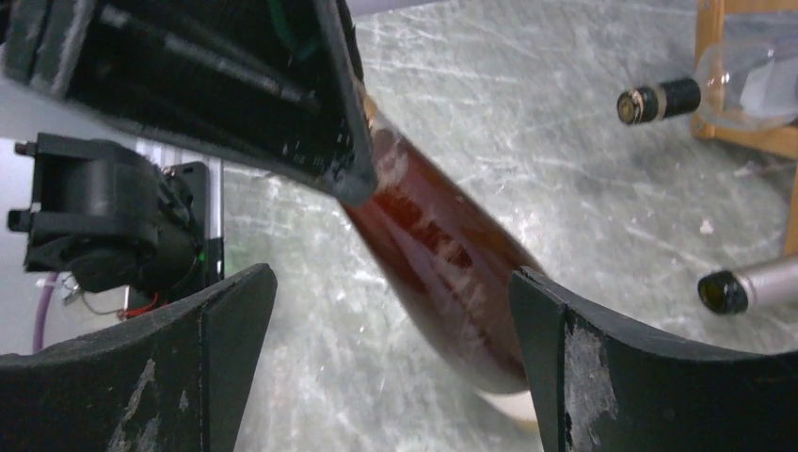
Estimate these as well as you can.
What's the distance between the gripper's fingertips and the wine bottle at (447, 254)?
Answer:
About 0.9 inches.
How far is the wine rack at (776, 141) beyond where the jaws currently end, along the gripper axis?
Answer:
About 6.9 inches.
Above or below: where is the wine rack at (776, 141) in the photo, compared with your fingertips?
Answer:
Above.
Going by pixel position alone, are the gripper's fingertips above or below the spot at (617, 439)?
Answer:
Above.
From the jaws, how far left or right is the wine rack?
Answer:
Right 11.7 inches.
